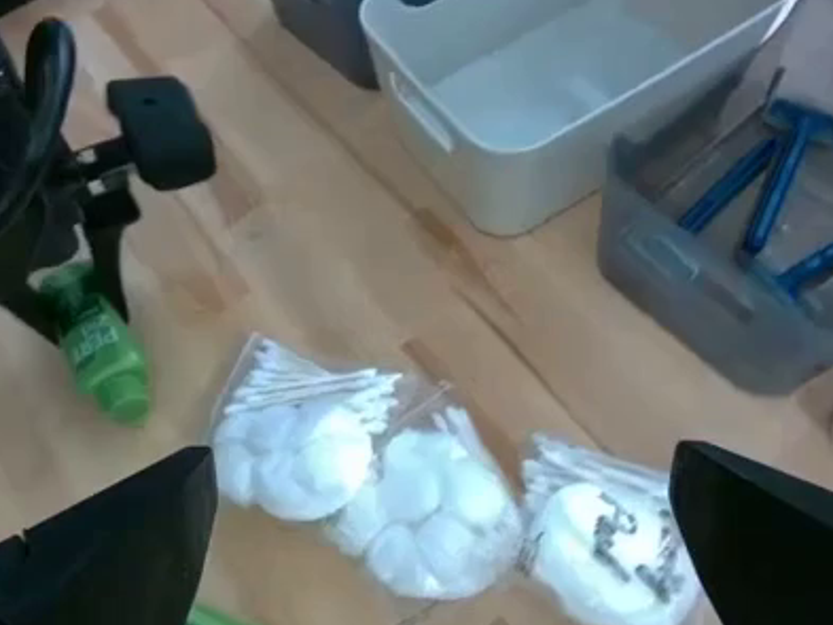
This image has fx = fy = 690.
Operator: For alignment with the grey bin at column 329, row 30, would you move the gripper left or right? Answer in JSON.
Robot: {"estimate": "left"}
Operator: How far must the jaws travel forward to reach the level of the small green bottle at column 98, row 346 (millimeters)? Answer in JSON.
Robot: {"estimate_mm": 233}
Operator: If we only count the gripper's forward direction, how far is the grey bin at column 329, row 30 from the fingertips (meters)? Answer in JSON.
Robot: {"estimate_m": 0.375}
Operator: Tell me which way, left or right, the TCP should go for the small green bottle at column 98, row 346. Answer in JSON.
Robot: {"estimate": "left"}
